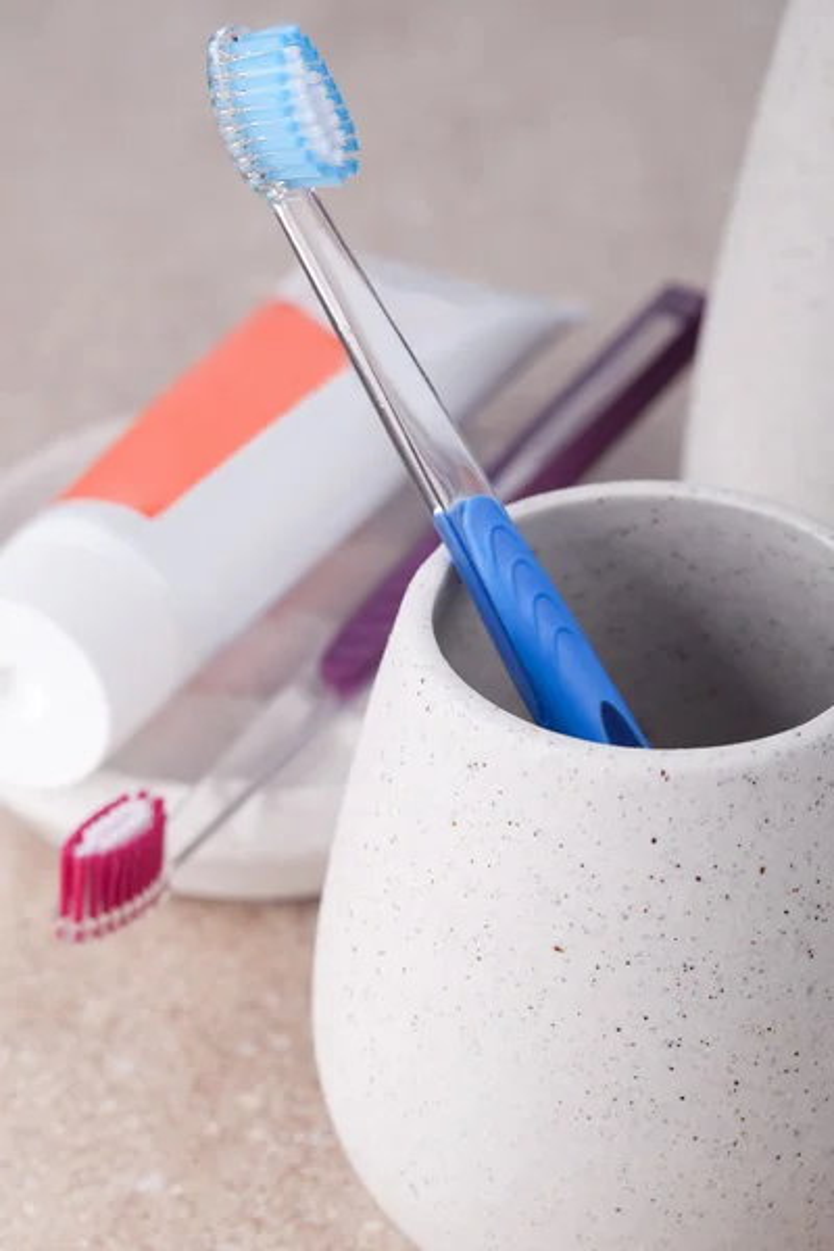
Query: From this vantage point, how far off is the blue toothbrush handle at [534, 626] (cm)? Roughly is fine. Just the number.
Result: 41
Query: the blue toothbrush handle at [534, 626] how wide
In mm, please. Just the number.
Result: 12
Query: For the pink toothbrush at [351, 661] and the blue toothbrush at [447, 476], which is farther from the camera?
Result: pink toothbrush
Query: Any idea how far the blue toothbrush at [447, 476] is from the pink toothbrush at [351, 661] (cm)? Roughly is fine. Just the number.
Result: 12
